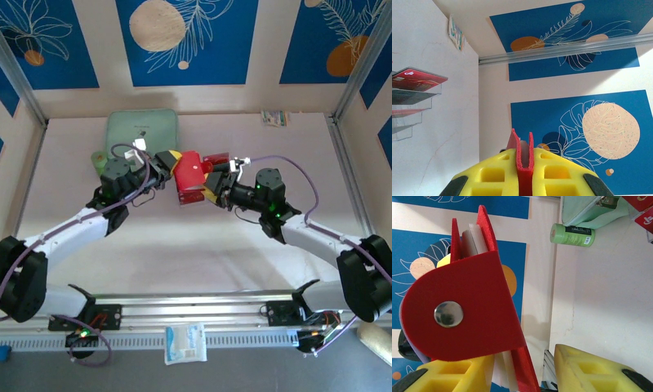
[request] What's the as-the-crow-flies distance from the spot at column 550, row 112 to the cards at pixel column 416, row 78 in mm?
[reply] 596
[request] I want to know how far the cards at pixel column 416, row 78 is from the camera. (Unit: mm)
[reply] 229
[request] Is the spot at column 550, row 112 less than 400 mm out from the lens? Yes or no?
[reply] No
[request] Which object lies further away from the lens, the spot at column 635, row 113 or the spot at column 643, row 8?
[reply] spot at column 635, row 113
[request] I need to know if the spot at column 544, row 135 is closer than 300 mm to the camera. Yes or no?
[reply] No
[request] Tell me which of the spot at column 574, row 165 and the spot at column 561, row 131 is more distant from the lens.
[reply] spot at column 561, row 131
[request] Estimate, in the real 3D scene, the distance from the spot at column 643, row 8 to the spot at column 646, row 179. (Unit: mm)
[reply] 659
